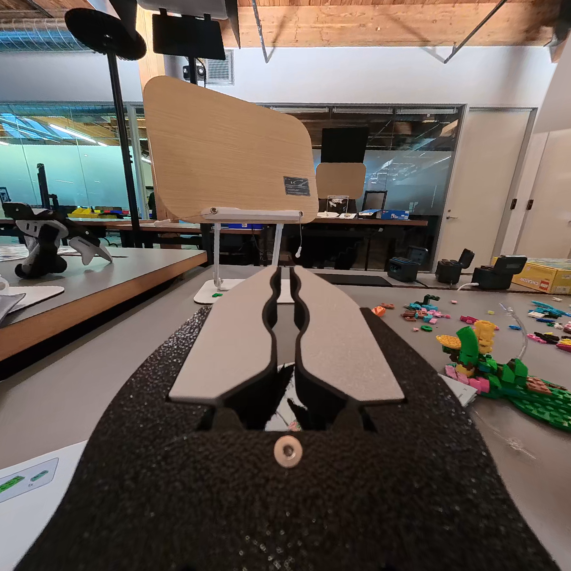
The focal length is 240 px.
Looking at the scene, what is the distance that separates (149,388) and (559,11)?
5534mm

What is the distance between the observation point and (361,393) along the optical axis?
0.065 m

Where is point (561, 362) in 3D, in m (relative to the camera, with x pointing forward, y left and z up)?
(0.296, -0.341, -0.095)

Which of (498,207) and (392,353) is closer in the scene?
(392,353)

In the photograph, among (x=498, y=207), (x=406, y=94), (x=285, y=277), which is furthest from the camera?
(x=498, y=207)

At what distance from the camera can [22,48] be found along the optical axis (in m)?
2.835

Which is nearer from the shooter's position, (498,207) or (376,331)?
(376,331)

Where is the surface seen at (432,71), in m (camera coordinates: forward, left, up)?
(3.261, -2.002, 2.916)

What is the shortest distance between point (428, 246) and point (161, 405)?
469.8 centimetres

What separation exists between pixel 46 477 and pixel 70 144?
5364 millimetres

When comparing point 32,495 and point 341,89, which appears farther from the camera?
point 341,89

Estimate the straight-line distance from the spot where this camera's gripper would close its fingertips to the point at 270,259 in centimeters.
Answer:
231.1

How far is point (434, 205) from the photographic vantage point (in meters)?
3.818

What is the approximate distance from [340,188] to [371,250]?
86.7cm

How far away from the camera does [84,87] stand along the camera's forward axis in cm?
327.9

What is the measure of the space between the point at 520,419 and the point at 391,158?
167.85 inches

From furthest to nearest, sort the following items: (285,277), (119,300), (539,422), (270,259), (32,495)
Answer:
(270,259) > (285,277) > (119,300) > (539,422) > (32,495)

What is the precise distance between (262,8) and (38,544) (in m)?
4.740

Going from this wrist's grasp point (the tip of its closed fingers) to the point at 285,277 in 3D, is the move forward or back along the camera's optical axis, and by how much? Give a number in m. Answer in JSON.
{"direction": "forward", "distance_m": 0.496}

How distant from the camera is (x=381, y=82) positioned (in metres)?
3.326

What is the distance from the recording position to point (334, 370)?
7.1 cm

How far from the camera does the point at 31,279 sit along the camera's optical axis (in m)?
0.397

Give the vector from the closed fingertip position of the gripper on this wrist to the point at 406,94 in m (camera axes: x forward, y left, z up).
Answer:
(3.211, -1.693, 2.671)

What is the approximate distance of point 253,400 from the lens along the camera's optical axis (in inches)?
2.75

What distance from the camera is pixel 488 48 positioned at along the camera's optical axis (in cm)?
316.0

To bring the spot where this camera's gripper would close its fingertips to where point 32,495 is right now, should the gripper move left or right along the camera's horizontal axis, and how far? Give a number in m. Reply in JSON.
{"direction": "left", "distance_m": 0.149}

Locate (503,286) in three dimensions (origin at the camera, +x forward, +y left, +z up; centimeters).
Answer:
(59.3, -53.8, -0.3)
